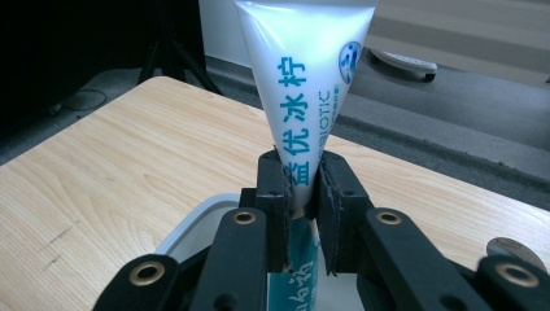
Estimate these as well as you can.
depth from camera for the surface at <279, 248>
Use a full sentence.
The range from the camera to the surface at <279, 248> is 7.8 centimetres.
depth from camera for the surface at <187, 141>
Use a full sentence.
The range from the camera to the surface at <187, 141> is 38.0 centimetres.
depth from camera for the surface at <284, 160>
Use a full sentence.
The range from the camera to the surface at <284, 160> is 9.0 centimetres.
